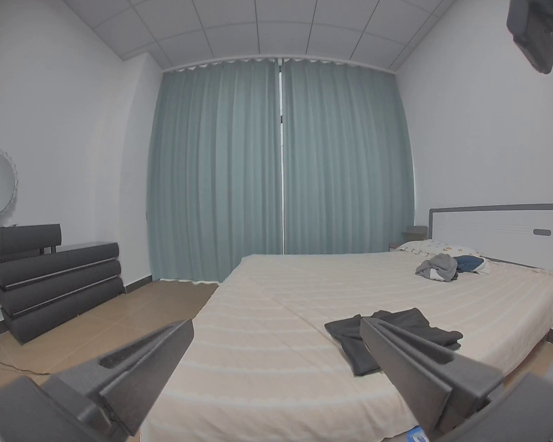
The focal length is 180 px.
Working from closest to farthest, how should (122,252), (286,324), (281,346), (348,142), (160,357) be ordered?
(160,357), (281,346), (286,324), (122,252), (348,142)

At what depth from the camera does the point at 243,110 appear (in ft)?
6.46

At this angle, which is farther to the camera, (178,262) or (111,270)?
(178,262)

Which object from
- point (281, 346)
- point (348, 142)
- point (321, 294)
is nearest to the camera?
point (281, 346)

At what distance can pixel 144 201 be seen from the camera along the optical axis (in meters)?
1.91

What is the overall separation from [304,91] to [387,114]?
1.11m

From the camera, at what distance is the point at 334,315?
1.742ft

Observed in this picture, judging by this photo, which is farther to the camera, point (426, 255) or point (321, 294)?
point (426, 255)

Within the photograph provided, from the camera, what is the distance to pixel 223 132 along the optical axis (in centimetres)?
197.0

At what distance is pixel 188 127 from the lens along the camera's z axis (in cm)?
198.3

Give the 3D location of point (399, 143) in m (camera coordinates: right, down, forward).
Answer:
(1.557, -1.008, 1.970)

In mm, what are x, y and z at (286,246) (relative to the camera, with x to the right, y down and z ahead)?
(104, 270, 1947)

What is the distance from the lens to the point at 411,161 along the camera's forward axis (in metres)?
1.97

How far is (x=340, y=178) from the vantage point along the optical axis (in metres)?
1.96

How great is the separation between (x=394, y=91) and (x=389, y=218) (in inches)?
71.17

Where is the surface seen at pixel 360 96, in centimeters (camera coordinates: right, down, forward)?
(107.3, -161.4, 197.7)

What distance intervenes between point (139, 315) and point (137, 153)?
1.76 m

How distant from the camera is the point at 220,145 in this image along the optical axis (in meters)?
1.97

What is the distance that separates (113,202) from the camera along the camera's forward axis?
1.50 meters

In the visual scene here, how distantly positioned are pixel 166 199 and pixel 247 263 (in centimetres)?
141.3

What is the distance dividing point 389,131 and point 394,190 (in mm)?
773

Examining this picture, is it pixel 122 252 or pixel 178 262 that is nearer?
pixel 122 252

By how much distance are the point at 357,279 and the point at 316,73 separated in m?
2.50
